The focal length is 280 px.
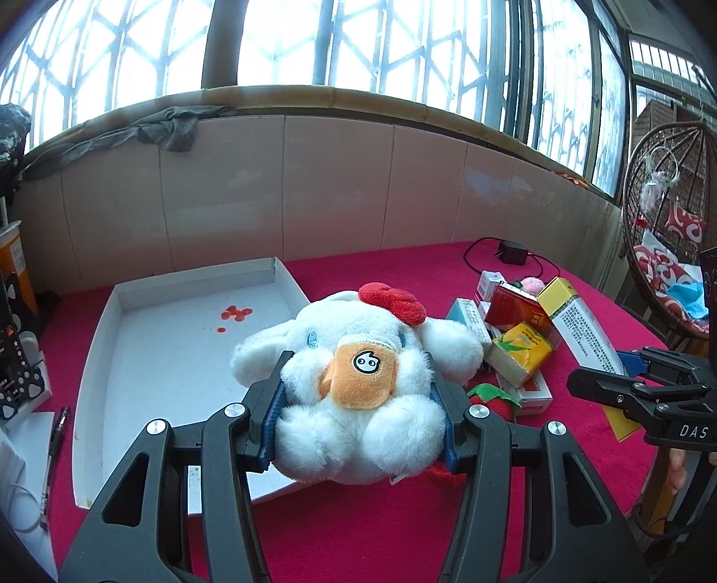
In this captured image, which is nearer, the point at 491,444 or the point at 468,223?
the point at 491,444

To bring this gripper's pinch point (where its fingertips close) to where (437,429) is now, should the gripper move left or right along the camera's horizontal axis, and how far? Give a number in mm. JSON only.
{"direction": "right", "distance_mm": 25}

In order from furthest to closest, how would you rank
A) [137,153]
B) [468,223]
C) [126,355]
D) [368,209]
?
[468,223] > [368,209] > [137,153] > [126,355]

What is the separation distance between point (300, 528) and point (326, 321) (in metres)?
0.155

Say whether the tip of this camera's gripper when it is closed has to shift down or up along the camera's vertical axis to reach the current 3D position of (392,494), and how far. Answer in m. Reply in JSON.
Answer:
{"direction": "down", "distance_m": 0.118}

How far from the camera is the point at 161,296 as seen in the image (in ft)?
1.065

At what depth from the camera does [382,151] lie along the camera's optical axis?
1.491 ft

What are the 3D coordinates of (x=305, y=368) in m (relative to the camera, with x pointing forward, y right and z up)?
(0.095, -0.017, -0.026)

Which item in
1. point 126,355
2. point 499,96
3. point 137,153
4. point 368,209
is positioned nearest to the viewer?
point 126,355

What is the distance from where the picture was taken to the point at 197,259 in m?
0.408

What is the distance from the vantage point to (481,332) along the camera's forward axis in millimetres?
251

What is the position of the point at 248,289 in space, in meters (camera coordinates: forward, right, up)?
(0.385, -0.155, 0.008)

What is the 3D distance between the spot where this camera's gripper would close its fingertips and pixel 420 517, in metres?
0.141

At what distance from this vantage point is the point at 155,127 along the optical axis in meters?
0.270

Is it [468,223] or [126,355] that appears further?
[468,223]

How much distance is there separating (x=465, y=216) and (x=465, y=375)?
23.14 inches

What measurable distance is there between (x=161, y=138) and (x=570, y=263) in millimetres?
1645

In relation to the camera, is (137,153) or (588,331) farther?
(137,153)

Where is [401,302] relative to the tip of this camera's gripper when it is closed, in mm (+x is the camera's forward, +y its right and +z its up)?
(0, 22, 31)

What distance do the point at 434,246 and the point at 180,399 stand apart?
0.561m

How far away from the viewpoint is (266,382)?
95mm

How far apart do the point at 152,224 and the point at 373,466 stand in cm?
45.3

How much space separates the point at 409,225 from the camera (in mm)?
563

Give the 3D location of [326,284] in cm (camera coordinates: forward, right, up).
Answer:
(42.7, -4.3, 1.5)

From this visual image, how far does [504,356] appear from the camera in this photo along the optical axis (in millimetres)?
235

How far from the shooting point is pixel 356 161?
445 mm

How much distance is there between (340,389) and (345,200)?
0.437 metres
